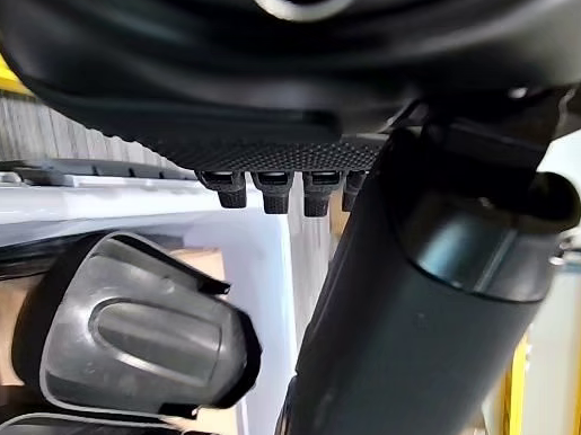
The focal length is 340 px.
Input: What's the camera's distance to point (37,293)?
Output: 26.9 centimeters.
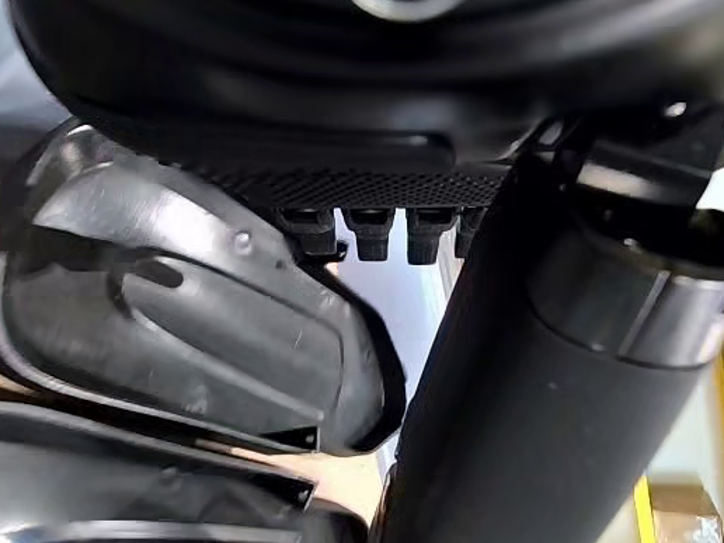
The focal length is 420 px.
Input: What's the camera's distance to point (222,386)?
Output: 23.0 centimeters.
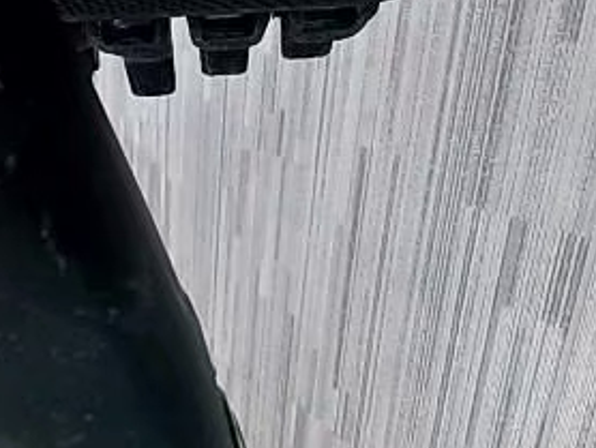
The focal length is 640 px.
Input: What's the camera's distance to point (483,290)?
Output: 86.1 centimeters.
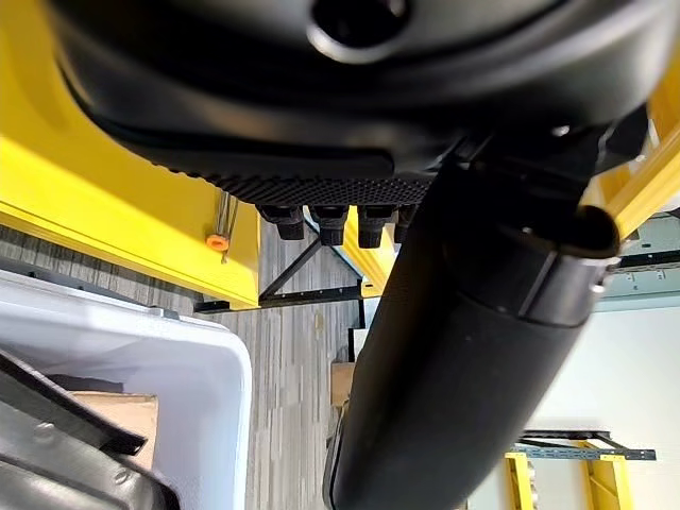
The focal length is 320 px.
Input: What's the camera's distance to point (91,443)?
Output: 24.5 centimeters.
